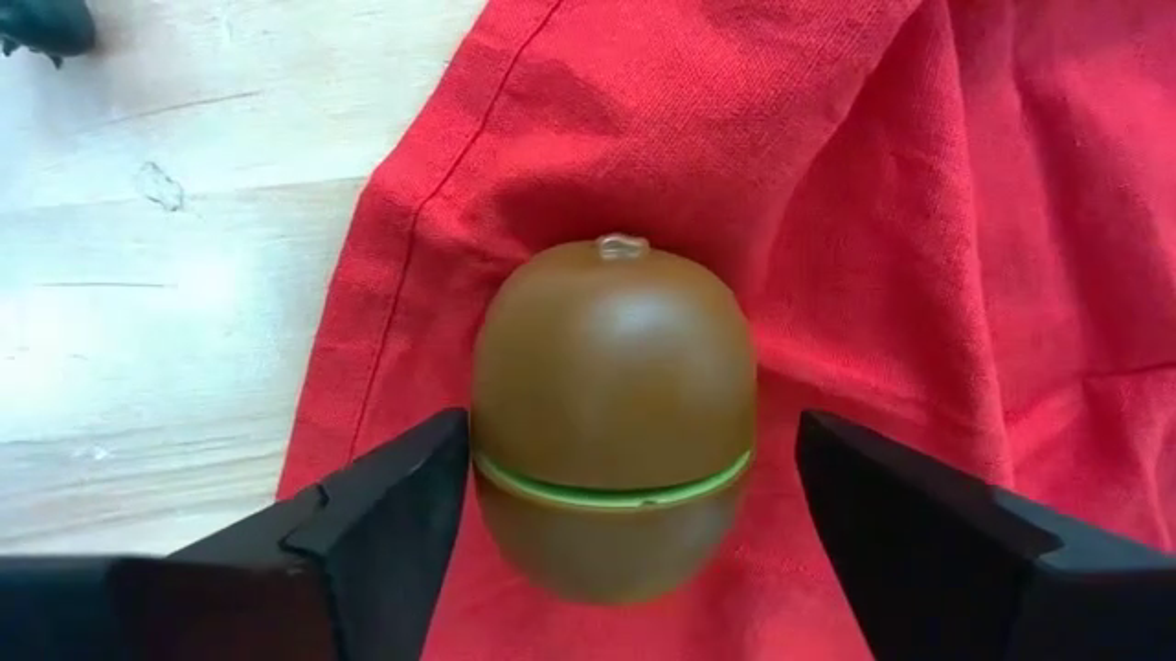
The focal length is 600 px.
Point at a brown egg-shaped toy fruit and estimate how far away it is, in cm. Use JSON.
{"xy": [614, 404], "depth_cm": 8.9}
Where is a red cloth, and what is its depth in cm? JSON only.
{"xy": [901, 156], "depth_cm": 11.3}
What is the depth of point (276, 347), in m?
0.125
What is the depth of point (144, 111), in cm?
11.2
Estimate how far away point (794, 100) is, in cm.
9.5
